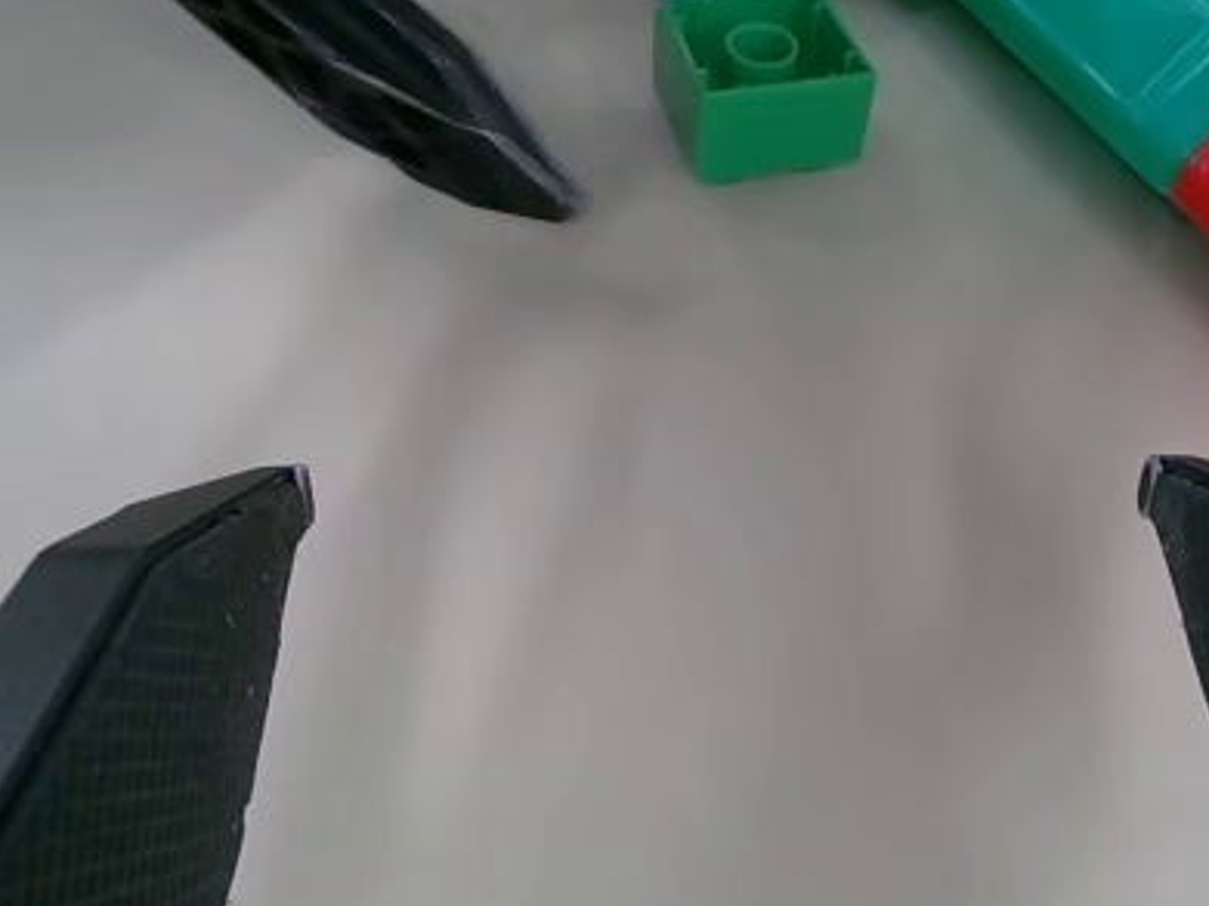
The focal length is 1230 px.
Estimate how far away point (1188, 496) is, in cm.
9.6
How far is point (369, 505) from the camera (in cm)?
17.4
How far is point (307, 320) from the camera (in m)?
0.194
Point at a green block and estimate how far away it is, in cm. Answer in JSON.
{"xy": [765, 81], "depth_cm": 21.2}
